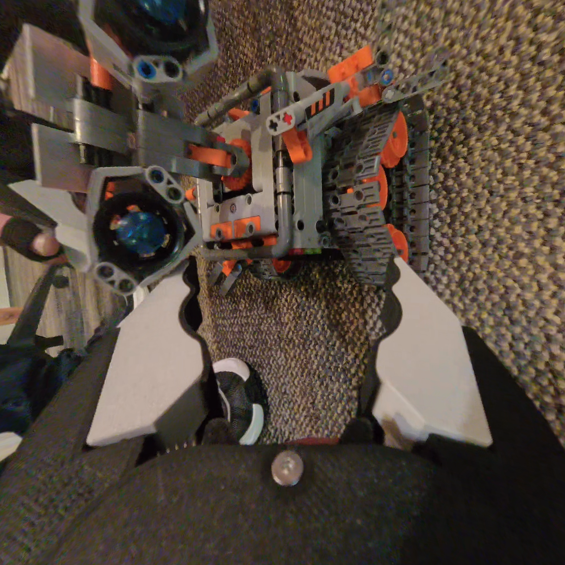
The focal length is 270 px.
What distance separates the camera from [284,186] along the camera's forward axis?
0.443 feet

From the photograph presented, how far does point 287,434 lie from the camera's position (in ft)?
1.062

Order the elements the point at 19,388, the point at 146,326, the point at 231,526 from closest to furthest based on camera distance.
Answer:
the point at 231,526
the point at 146,326
the point at 19,388

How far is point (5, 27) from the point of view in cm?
15.6

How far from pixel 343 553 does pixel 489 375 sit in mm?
56

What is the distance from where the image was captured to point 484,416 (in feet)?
0.198

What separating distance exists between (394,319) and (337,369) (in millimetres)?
183

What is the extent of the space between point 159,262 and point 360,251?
11.8cm

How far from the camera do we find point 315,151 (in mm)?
151

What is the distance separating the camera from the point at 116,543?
1.66 inches

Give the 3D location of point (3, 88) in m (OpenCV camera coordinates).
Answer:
(-0.203, -0.142, 0.204)

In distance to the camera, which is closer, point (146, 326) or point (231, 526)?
point (231, 526)

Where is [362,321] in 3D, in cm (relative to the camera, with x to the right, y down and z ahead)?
(7.1, 3.3, 23.8)

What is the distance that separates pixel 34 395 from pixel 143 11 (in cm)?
66.1

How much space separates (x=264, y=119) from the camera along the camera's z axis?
13.9 centimetres

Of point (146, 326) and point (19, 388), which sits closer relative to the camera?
point (146, 326)

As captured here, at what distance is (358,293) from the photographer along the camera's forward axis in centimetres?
23.9

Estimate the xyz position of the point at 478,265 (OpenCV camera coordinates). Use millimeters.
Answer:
(130, -12, 174)

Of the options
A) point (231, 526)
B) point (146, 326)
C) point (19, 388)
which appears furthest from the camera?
point (19, 388)

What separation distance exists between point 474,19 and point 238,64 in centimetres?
25.3

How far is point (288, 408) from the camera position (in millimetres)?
318

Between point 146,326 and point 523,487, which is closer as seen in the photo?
point 523,487
